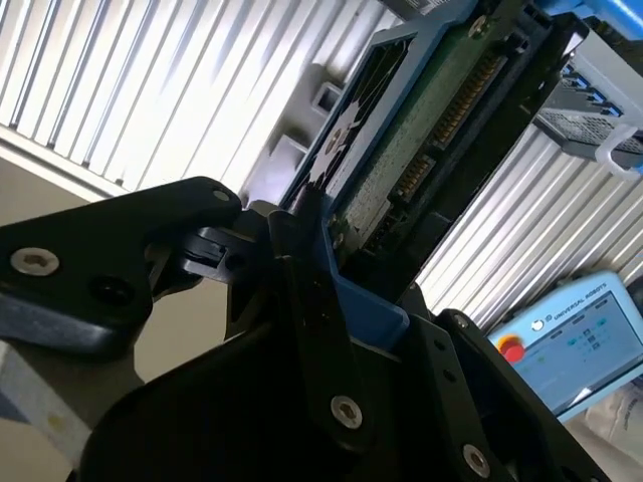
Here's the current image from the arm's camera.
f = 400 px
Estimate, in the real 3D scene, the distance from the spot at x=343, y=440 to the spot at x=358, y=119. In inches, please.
5.4 in.
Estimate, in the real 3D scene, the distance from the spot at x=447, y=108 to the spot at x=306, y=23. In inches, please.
14.2 in.
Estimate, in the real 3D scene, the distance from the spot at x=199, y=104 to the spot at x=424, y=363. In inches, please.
16.6 in.
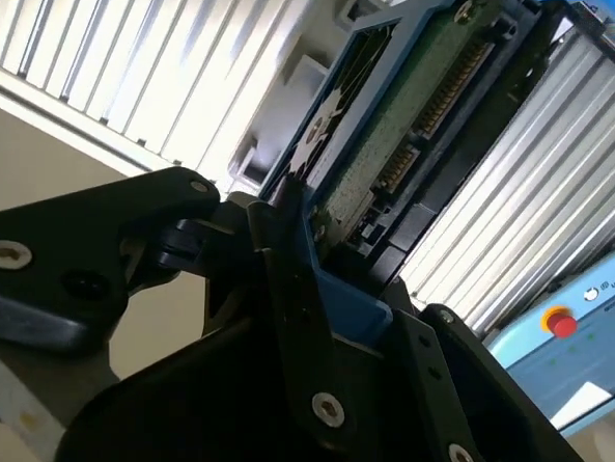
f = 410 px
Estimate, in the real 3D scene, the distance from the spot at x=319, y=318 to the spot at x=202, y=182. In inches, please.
2.1 in.
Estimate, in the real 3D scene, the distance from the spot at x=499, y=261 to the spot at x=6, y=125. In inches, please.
22.0 in.
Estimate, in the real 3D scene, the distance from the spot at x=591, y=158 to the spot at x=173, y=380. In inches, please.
20.3 in.
